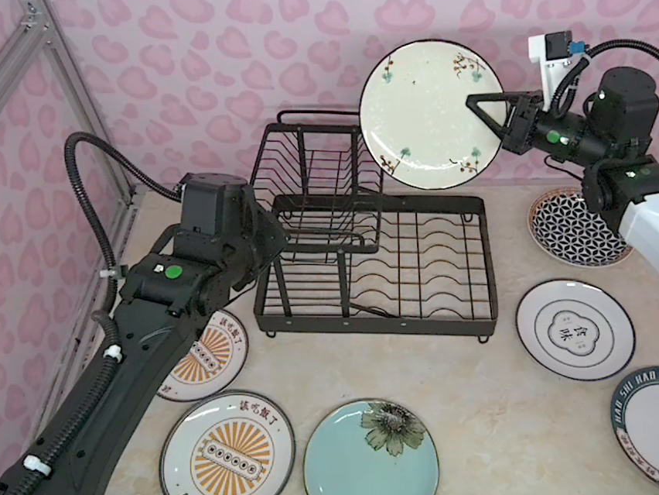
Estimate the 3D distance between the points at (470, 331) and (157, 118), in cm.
72.4
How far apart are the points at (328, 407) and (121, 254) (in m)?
0.54
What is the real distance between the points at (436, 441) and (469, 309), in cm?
24.1
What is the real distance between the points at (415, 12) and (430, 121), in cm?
28.8
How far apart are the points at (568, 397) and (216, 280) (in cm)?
64.0
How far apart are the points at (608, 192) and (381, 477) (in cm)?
51.3
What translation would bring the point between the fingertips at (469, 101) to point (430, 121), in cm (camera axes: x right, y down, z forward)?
-5.1, 2.3, 2.1
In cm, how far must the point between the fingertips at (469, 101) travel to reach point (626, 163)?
22.0
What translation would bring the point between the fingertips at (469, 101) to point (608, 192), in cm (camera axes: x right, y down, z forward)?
13.2, 13.1, -12.9
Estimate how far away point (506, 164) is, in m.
1.24
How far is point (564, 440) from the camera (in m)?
0.89
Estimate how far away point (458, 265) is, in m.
1.07
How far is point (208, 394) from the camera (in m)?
0.92
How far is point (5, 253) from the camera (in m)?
0.90
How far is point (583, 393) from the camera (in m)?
0.93
